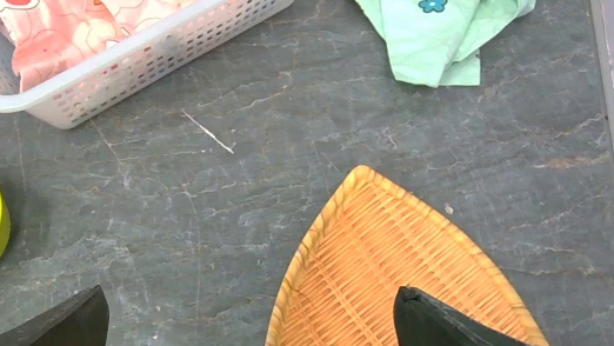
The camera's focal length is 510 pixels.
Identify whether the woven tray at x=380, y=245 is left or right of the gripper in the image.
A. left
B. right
B.
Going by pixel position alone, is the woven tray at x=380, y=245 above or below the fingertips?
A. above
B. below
A.
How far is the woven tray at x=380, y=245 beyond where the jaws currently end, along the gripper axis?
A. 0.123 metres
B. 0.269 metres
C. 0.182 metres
C.
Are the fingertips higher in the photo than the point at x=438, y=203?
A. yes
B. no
B.
